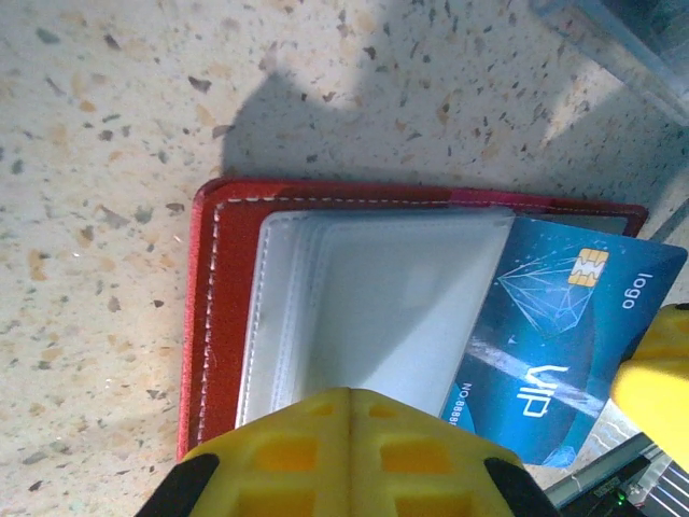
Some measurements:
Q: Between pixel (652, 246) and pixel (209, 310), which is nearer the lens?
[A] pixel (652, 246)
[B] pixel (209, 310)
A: B
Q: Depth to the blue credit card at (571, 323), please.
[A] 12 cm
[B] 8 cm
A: A
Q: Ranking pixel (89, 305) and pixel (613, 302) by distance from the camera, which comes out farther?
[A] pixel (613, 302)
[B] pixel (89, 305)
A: A
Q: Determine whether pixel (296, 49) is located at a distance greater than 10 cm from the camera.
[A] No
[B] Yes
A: A
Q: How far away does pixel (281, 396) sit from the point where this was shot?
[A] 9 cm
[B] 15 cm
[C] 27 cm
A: A
